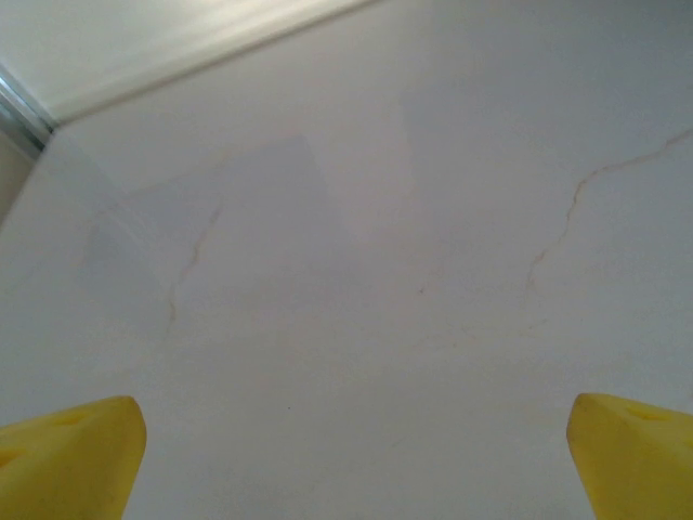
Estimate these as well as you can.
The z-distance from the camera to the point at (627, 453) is 74 mm.
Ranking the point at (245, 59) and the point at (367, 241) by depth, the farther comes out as the point at (245, 59).
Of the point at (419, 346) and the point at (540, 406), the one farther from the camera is the point at (419, 346).
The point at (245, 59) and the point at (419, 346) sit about 359 mm from each other.
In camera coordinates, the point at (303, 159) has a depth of 280 mm.
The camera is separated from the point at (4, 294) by 290 mm.
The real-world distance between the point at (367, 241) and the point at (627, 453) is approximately 156 mm.
